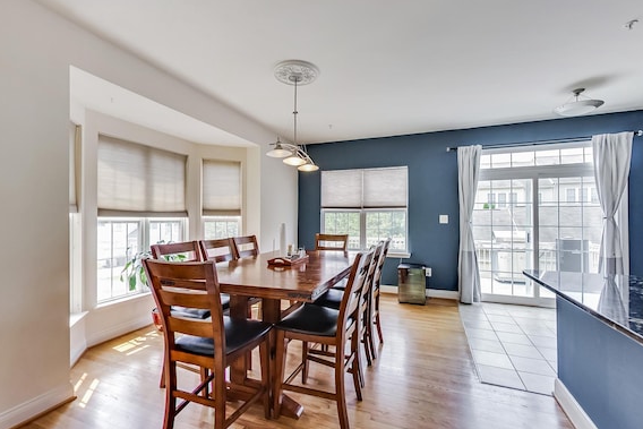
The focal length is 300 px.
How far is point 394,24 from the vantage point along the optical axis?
209cm

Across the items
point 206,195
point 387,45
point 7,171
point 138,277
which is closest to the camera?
point 7,171

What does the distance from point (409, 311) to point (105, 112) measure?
13.3 feet

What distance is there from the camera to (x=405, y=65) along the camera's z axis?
2.64 metres

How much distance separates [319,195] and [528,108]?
10.3ft

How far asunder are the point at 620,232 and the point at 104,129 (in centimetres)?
589

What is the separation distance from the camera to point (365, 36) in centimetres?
222

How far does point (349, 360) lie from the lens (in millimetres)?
1924

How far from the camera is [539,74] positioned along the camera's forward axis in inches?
110

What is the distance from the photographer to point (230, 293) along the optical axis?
1.59 meters

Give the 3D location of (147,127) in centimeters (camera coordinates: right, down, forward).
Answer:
(-195, -97, 339)

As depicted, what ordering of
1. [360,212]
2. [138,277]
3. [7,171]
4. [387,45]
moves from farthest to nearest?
[360,212] > [138,277] > [387,45] > [7,171]

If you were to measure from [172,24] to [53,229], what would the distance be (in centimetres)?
155

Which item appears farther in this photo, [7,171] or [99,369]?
[99,369]

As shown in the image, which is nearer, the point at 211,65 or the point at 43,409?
the point at 43,409

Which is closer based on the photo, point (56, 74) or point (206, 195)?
point (56, 74)

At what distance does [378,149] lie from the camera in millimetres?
4998

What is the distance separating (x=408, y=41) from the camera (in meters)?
2.29

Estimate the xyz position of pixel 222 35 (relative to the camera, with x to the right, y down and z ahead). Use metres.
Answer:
(-0.72, -1.29, 2.20)

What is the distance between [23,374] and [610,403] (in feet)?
10.2

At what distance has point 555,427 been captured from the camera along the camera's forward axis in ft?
5.69

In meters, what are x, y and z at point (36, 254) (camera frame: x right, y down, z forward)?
(-1.71, 0.24, 1.80)

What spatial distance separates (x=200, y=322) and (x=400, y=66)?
251cm
